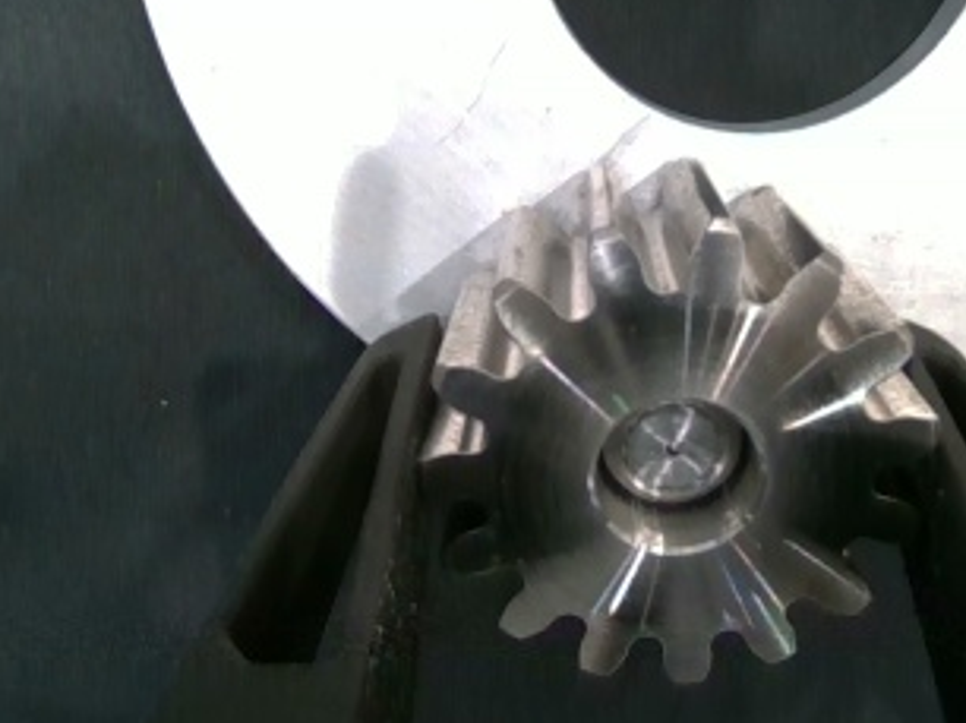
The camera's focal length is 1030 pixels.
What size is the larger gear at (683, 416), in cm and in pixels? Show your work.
True size ≈ 5.6 cm
Edge pixels: (599, 671), (758, 191)
Size in the image = √((758 − 599)² + (671 − 191)²) = 506 px
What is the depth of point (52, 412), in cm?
14.1
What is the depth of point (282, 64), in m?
0.117
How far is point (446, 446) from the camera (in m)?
0.099
